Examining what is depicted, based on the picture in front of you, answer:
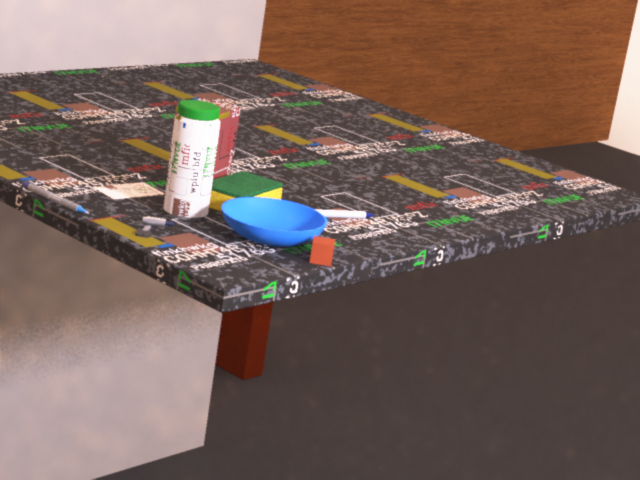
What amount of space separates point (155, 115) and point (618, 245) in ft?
10.260

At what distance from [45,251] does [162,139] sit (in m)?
0.563

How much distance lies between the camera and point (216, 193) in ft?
6.953

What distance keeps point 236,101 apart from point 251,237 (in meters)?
0.815

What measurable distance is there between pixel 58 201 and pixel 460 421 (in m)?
1.910

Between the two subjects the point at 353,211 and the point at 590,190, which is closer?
the point at 353,211

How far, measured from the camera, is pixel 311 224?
2.069m

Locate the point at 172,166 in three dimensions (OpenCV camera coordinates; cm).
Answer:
(-19.6, -9.7, 204.9)

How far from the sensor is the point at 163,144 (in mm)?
2412

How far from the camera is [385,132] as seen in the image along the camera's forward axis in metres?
2.711

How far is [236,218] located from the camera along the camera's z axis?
2061mm

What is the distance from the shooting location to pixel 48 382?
9.892 feet

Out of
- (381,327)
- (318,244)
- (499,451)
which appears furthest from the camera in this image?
(381,327)

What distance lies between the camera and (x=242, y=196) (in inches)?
82.67

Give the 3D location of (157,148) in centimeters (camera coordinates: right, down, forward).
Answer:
(-25.1, -14.1, 238.5)

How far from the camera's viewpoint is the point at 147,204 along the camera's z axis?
2106 mm

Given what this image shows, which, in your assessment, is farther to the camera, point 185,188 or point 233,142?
point 233,142
